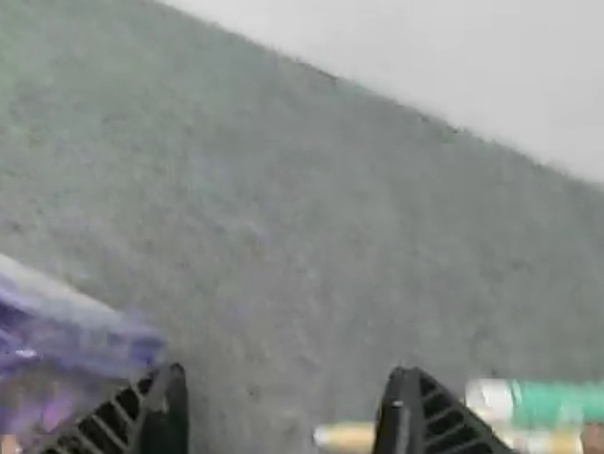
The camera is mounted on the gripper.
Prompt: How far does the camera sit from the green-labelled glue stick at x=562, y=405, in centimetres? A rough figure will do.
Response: 35

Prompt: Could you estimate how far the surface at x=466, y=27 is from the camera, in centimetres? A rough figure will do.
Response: 49

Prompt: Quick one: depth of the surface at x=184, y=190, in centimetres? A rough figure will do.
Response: 41

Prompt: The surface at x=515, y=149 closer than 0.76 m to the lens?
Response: yes

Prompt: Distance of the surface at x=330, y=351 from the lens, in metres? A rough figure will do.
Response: 0.36

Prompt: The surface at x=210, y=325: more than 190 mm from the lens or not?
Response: yes

